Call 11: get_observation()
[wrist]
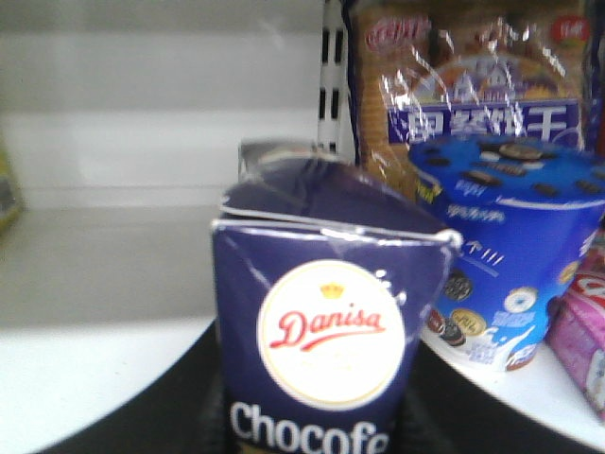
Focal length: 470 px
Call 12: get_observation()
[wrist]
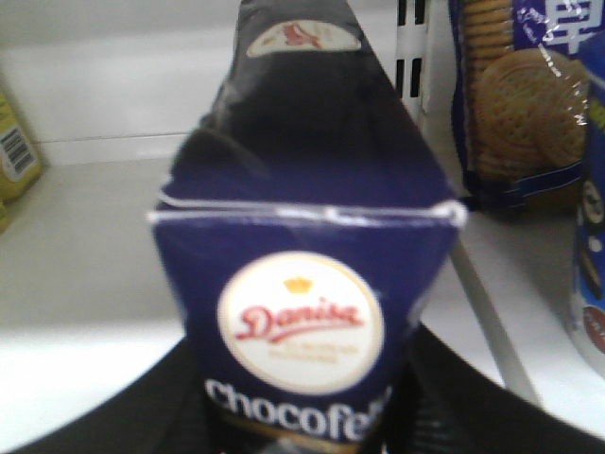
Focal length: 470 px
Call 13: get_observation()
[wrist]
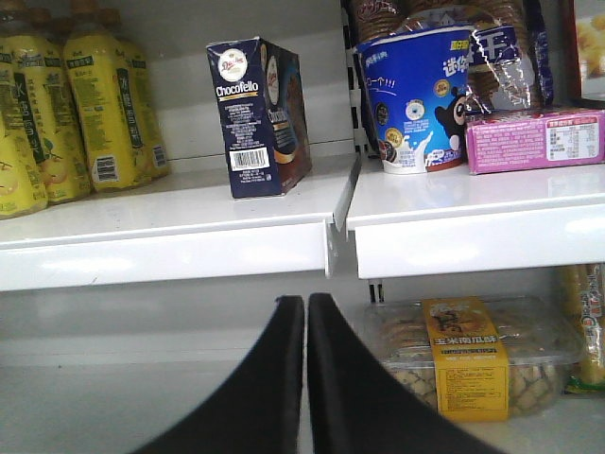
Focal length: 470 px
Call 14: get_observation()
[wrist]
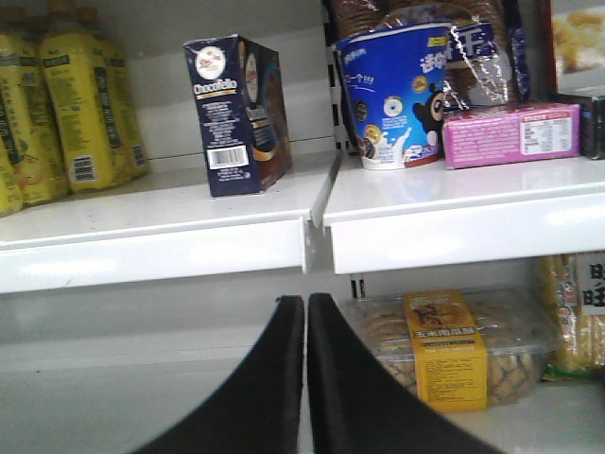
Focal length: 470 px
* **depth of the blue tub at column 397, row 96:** 14.3 in
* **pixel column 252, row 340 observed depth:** 27.9 in
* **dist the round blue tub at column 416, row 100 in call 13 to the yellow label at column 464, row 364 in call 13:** 11.1 in
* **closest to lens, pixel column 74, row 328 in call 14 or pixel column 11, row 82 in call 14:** pixel column 11, row 82 in call 14
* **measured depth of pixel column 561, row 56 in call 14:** 18.9 in
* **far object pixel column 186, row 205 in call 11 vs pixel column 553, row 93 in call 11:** pixel column 186, row 205 in call 11
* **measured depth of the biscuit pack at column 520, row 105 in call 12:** 8.9 in
